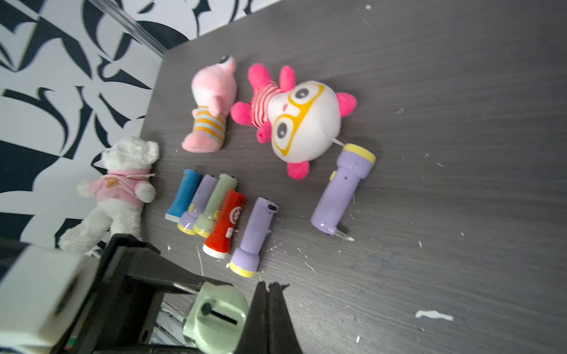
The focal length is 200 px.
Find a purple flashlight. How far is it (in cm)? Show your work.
Pixel: (355, 161)
Edges: (330, 234), (355, 145)
Apparent span = √((355 − 330)² + (234 − 145)²) = 92 px
Actual span ≈ 11.9 cm
Distance from the camera = focal length × actual span / apparent span = 200 × 11.9 / 92 = 25.9 cm
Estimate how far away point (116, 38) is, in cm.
66.3
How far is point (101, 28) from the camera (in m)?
0.629
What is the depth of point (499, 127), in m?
0.229
